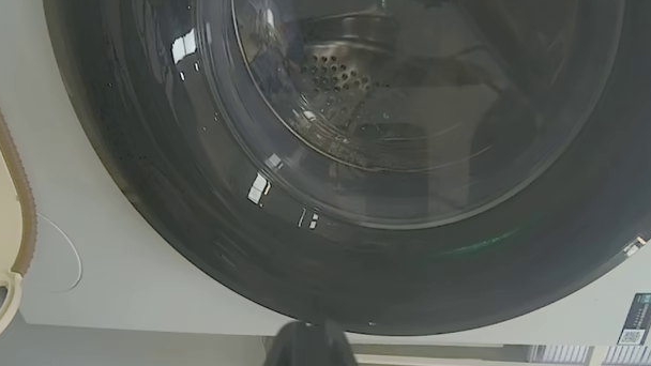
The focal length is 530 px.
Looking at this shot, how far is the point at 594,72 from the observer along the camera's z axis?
1.261ft

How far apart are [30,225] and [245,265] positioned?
0.198m

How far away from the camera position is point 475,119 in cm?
42.5

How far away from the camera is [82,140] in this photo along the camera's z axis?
460 mm

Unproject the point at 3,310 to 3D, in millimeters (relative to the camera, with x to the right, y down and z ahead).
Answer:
(-252, 100, 396)

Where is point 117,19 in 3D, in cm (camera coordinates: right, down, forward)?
(-14.3, -11.1, 37.1)

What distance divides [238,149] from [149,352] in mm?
641

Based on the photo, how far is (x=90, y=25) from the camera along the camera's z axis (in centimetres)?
37.1

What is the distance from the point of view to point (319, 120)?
1.489 feet

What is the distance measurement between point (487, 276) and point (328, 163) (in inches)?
6.50

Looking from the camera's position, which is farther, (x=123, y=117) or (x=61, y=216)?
(x=61, y=216)

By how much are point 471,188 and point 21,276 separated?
1.264ft

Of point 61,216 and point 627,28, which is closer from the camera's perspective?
point 627,28

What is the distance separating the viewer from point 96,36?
1.227 feet

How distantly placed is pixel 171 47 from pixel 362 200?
0.195 m

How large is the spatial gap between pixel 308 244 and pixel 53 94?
0.248 m

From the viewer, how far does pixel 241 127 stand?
439 millimetres

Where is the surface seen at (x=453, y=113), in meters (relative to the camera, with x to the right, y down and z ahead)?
(0.103, -0.054, 0.430)

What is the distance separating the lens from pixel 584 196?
0.391m

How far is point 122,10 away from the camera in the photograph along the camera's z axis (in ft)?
1.210
